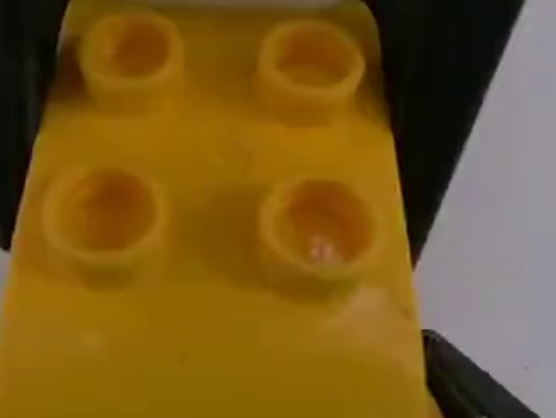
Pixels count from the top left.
(1) the round bumps near (316, 220) less than 2 cm from the end effector fingertips
(Y/N)
Solution: N
